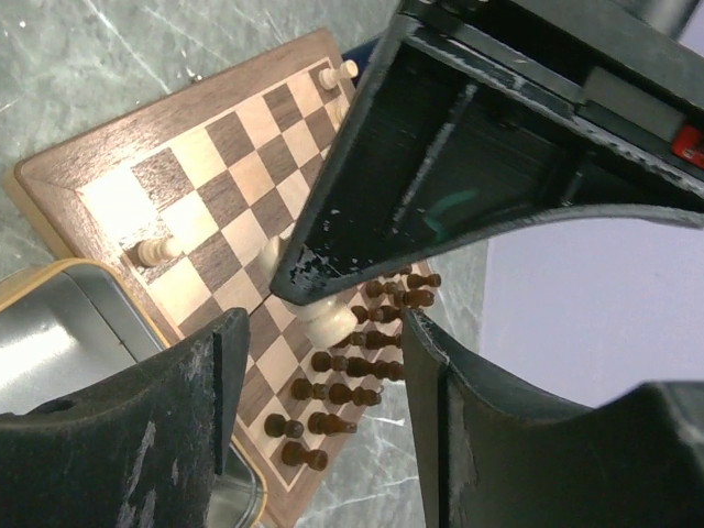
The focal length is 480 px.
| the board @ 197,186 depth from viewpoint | 11.7 inches. |
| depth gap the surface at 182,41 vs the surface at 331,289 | 7.3 inches. |
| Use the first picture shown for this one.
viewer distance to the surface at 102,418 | 2.5 inches. |
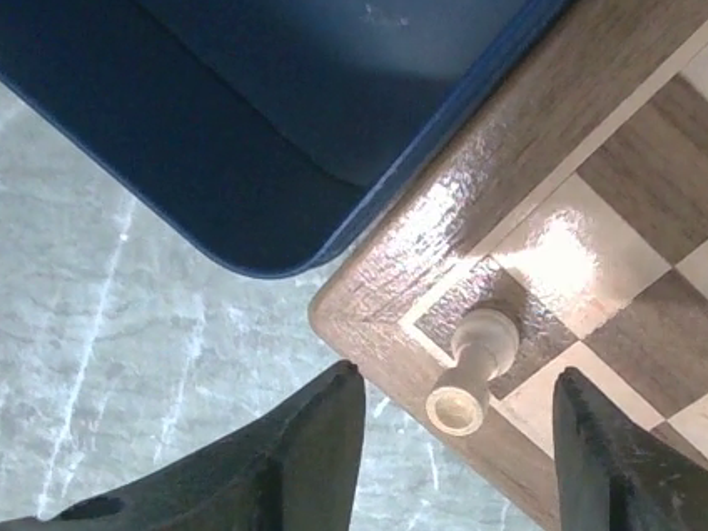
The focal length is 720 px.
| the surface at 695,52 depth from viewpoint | 5.1 inches. |
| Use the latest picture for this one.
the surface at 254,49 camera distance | 7.7 inches. |
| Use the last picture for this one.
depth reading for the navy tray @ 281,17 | 7.4 inches. |
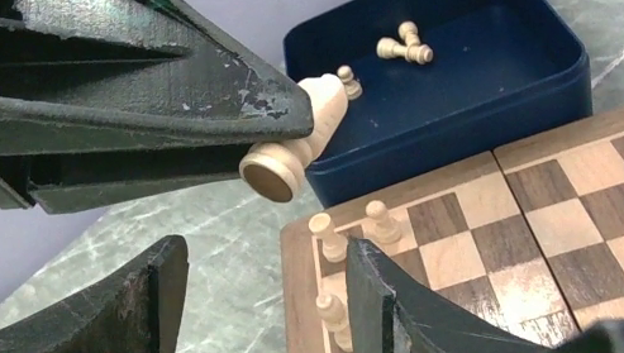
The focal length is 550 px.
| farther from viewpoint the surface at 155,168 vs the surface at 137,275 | The surface at 155,168. |
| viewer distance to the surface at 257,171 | 5.3 inches. |
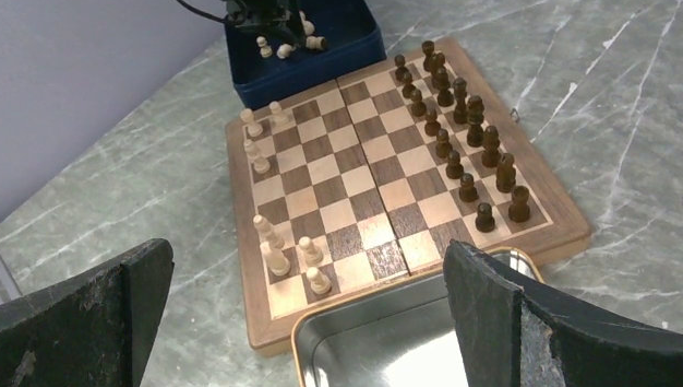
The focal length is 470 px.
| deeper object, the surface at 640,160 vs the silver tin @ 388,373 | The surface at 640,160. |
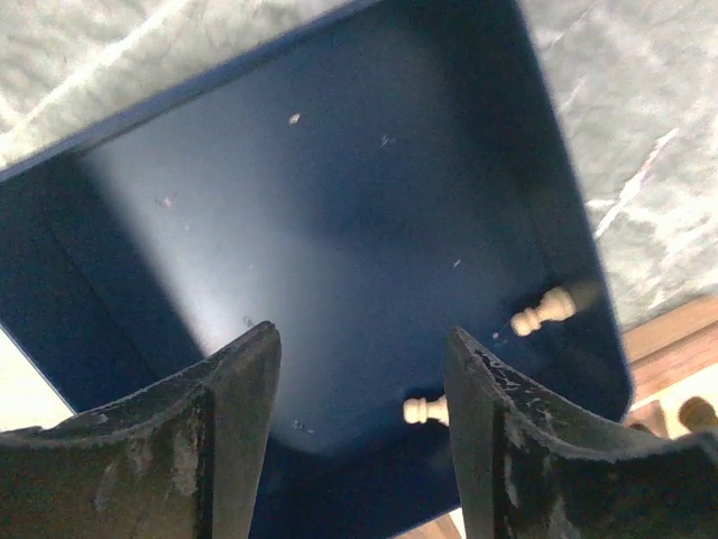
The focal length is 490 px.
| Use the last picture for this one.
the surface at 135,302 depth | 8.3 inches. |
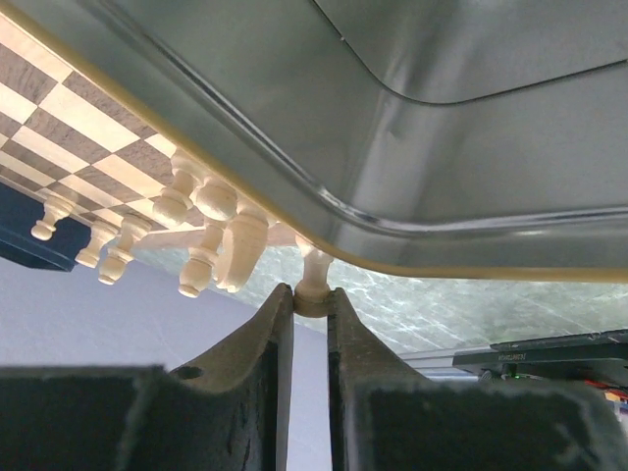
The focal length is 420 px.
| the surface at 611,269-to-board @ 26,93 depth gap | 3.5 inches. |
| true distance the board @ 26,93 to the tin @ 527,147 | 6.6 inches. |
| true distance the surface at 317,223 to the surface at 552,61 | 2.7 inches. |
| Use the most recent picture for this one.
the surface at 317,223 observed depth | 3.8 inches. |
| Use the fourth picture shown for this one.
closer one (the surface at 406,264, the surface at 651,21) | The surface at 406,264. |
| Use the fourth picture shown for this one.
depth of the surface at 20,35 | 22.2 inches. |
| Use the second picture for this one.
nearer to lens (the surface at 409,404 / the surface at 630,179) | The surface at 630,179. |
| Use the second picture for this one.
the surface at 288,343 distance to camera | 9.5 inches. |
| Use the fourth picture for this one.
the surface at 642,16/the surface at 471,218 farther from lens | The surface at 642,16. |
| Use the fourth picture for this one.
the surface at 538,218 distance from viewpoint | 15.2 inches. |
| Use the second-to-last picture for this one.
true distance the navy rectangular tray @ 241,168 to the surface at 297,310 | 2.6 inches. |
